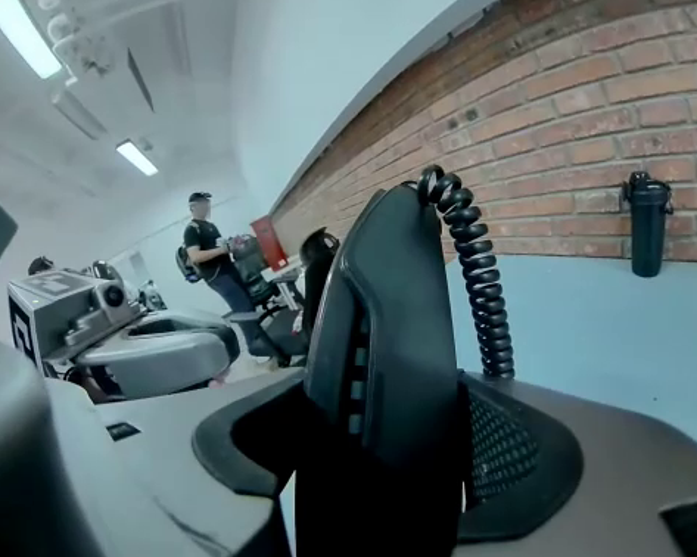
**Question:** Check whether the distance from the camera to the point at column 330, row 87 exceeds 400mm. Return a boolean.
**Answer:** True

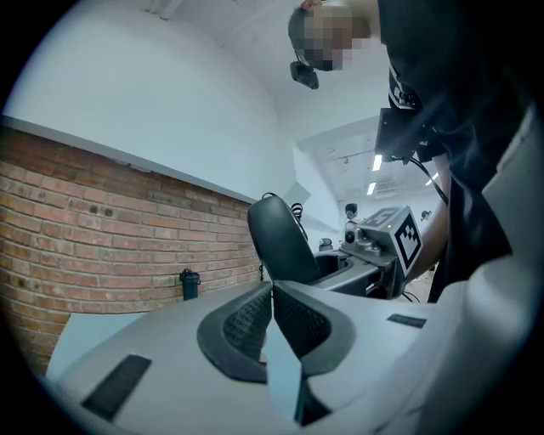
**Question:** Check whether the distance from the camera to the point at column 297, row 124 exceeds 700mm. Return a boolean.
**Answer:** True

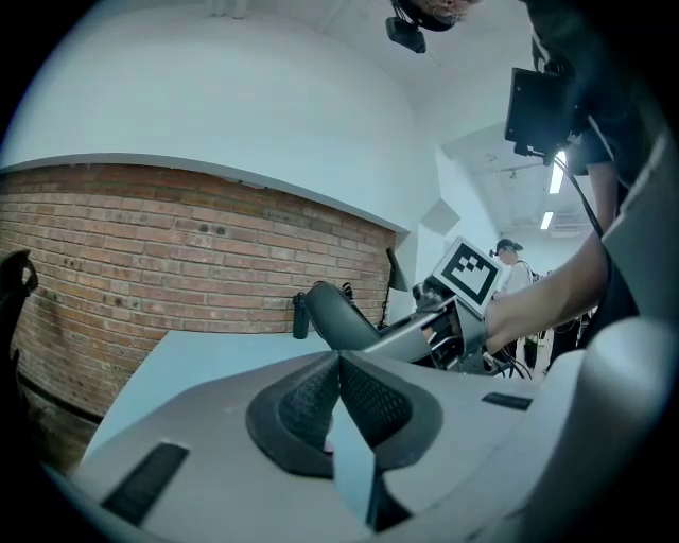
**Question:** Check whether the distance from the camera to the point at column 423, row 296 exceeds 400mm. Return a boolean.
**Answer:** False

